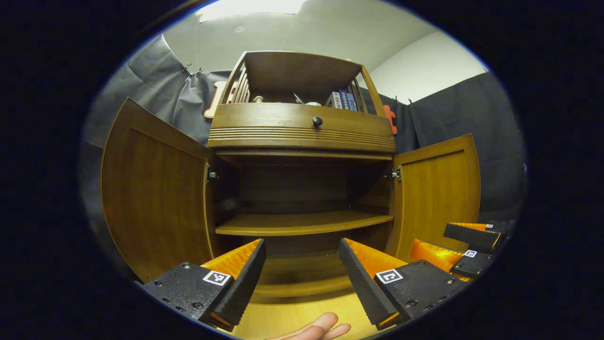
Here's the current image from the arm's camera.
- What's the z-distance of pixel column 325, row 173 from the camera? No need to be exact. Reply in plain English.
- I'd estimate 71cm.
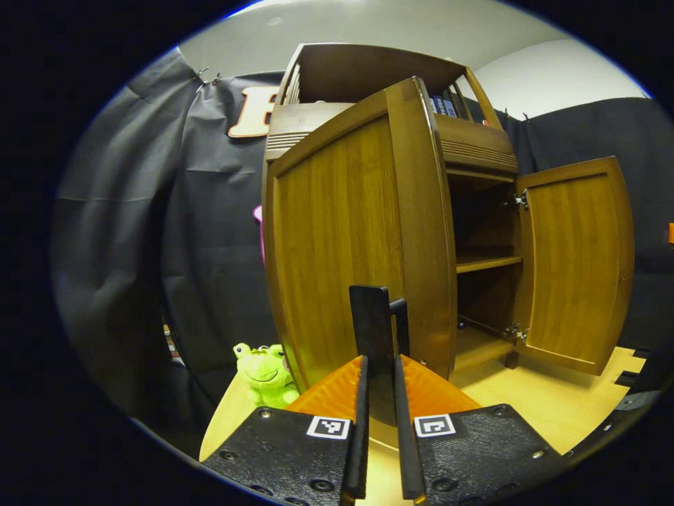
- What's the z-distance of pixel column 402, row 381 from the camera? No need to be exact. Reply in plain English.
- I'd estimate 9cm.
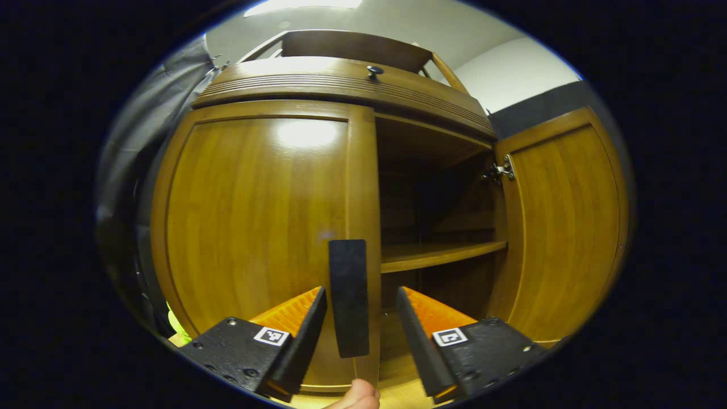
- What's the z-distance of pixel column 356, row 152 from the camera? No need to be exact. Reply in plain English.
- I'd estimate 19cm.
